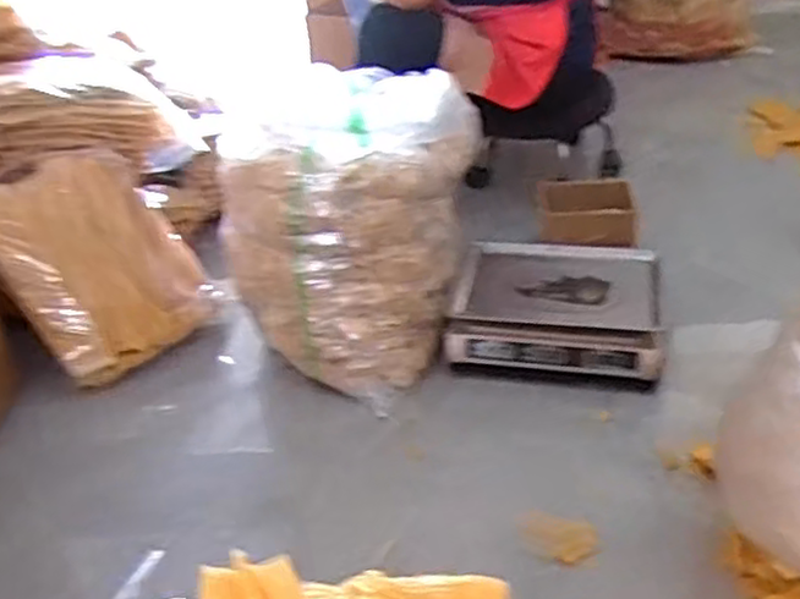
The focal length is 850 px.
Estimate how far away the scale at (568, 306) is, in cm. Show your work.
Edges: (449, 310), (664, 332)
Physical span: about 35.1 cm
Span in pixels = sqrt((664 - 449)^2 + (332 - 310)^2) = 216 px
Distance from the camera = focal length * physical span / span in pixels = 850 * 35.1 / 216 = 138.1 cm
